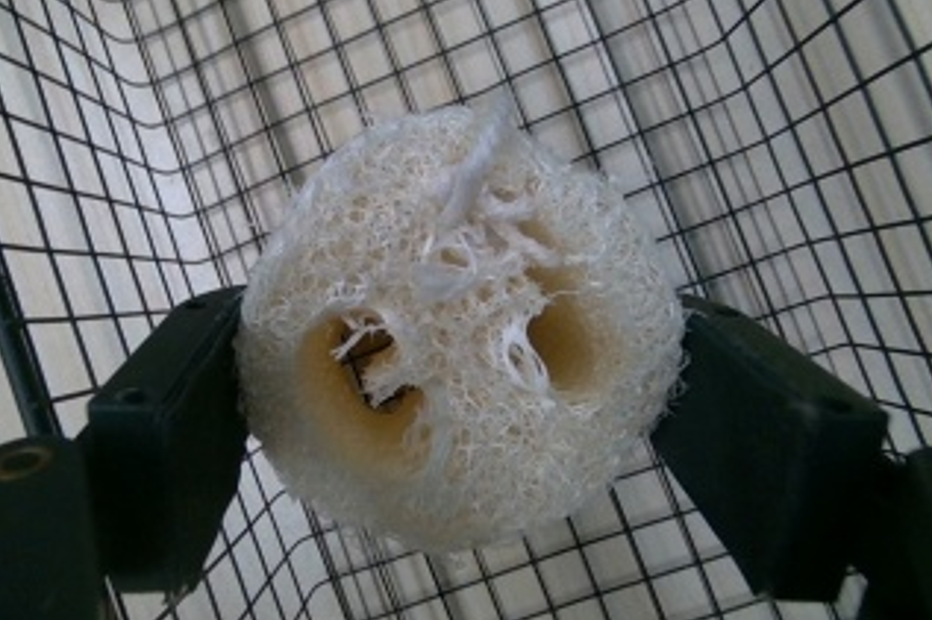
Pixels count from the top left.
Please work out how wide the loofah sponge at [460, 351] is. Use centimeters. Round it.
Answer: 5 cm
